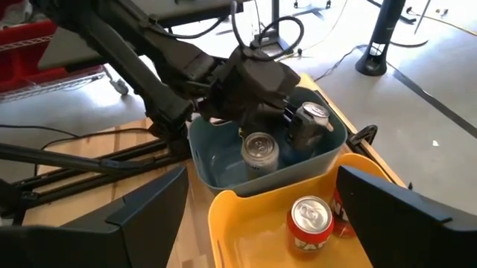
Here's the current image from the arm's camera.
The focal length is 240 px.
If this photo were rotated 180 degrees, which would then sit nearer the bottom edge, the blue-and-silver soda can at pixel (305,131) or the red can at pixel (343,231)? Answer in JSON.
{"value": "the blue-and-silver soda can"}
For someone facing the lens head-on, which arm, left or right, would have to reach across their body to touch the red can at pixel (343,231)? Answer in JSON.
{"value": "right"}
